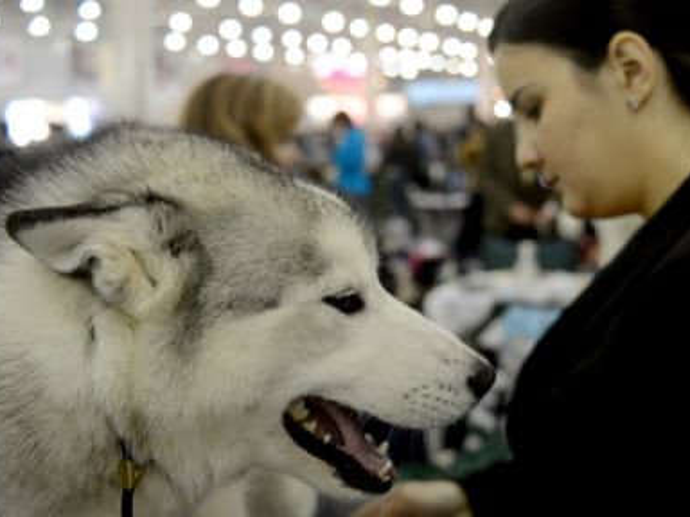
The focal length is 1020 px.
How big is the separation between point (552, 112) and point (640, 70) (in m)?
0.12

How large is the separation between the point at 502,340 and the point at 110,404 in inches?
107

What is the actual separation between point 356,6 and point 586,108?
1.88m

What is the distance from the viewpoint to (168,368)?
99 centimetres

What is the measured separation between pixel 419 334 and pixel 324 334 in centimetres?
11

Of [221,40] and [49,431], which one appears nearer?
[49,431]

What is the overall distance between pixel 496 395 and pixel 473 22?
1434 millimetres

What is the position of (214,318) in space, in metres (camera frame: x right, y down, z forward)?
(-0.13, 0.06, 1.05)

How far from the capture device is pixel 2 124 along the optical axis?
4.35 feet

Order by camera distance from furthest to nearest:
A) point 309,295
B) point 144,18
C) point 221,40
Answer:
point 221,40, point 144,18, point 309,295

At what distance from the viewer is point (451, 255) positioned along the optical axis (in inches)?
239

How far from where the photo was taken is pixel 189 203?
1.01m

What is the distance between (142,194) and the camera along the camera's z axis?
0.98 metres

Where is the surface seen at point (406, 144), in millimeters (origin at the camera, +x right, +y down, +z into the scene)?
(776, -1426, 12745)

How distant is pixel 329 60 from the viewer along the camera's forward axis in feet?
10.8

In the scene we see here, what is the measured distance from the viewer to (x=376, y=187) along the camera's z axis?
8882 mm

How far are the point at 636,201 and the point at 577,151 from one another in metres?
0.13

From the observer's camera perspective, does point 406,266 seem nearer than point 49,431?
No

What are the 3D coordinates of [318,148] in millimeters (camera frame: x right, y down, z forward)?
(-295, -1269, 11789)

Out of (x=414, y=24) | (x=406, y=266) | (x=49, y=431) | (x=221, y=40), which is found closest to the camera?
(x=49, y=431)

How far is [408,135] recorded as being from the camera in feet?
44.9

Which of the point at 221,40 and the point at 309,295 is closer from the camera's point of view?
the point at 309,295

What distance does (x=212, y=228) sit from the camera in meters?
1.03
